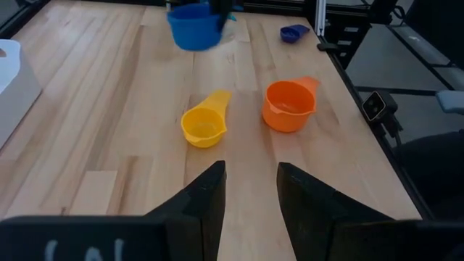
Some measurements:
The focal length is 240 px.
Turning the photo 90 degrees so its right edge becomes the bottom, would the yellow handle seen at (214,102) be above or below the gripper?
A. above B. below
A. above
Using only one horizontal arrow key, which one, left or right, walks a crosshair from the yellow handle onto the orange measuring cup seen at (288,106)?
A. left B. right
B. right
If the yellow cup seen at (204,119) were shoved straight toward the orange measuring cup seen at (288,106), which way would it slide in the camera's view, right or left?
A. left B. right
B. right
